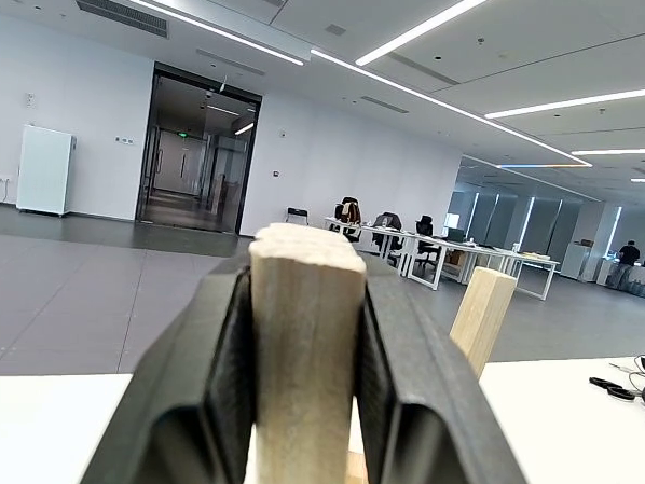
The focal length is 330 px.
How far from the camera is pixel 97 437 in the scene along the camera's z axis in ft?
0.989

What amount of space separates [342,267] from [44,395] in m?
0.431

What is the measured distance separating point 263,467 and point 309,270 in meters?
0.052

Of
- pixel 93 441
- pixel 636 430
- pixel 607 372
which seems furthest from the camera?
pixel 607 372

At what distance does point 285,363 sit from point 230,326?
0.017 metres

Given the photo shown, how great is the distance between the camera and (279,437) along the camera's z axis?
0.077m

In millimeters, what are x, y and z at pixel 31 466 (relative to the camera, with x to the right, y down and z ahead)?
(-235, 182, 255)

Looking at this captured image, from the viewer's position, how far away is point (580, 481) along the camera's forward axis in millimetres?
389

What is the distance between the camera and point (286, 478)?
79 mm

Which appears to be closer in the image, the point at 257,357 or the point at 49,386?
the point at 257,357

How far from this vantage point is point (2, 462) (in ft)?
0.819

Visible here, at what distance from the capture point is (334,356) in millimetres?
71

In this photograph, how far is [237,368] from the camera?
6.4 centimetres

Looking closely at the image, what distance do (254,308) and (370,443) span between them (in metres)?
0.038

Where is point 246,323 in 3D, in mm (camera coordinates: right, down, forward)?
(-16, 18, 70)

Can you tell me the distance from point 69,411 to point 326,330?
1.293 feet

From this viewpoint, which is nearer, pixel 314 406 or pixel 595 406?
pixel 314 406

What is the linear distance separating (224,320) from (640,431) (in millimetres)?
803

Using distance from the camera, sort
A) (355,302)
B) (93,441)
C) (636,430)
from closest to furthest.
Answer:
(355,302) → (93,441) → (636,430)

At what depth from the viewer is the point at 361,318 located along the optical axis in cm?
6.9

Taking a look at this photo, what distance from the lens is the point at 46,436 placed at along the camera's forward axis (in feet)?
0.950

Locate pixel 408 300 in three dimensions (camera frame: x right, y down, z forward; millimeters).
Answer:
(18, 12, 67)

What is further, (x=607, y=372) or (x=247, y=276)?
(x=607, y=372)
